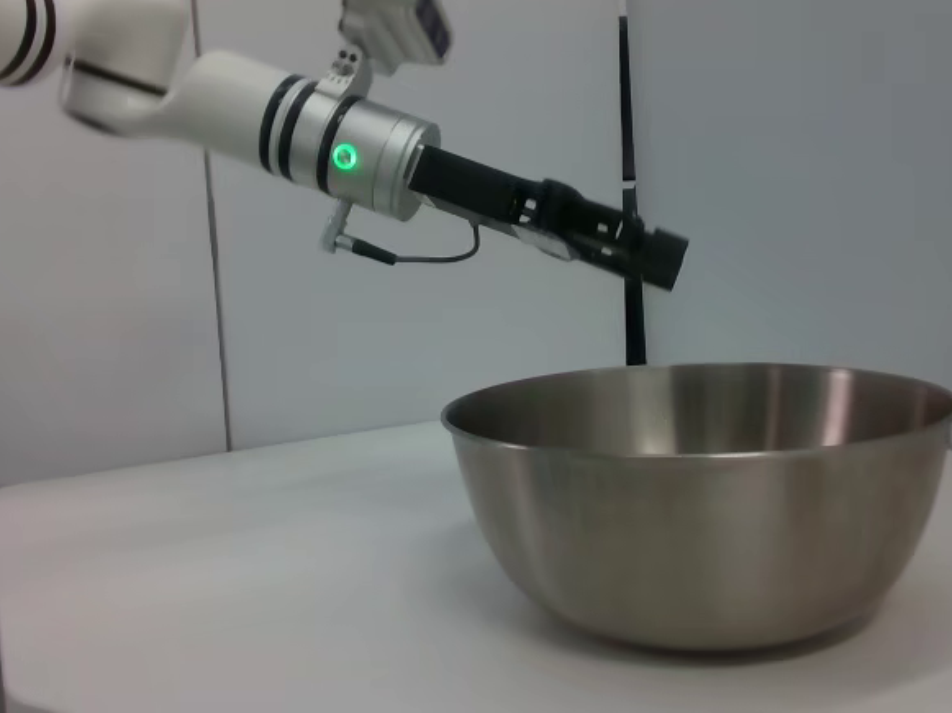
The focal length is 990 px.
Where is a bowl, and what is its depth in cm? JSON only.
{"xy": [708, 507], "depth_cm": 37.7}
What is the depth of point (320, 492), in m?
0.713
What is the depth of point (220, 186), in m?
0.835
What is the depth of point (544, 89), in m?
0.967
